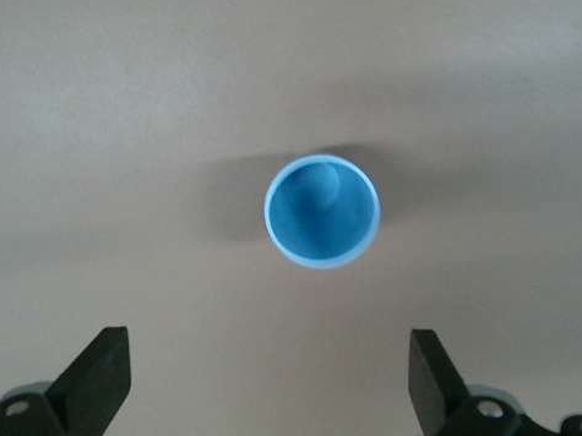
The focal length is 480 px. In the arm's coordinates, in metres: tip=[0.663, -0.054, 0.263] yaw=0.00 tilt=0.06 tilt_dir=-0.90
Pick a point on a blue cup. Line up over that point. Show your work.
Blue cup: pixel (321, 197)
Spot straight below the gripper: (276, 235)
Offset right in the image ~ 0.039 m
Offset up in the image ~ 0.010 m
Image right, in the arm's axes = (cos(yaw), sin(yaw)) = (cos(0.00), sin(0.00)) = (1.000, 0.000)
Image up, in the arm's axes = (-sin(yaw), cos(yaw)) = (0.000, 1.000)
Move = offset right * image right + offset up * image up = 0.039 * (1.000, 0.000) + 0.010 * (0.000, 1.000) = (0.039, 0.010) m
Goal = tip + move = (0.663, -0.054) + (0.039, 0.010) = (0.702, -0.044) m
Distance to move = sqrt(0.039**2 + 0.010**2) = 0.040 m
Lined up already (within 0.02 m)? 0.040 >= 0.02, so no
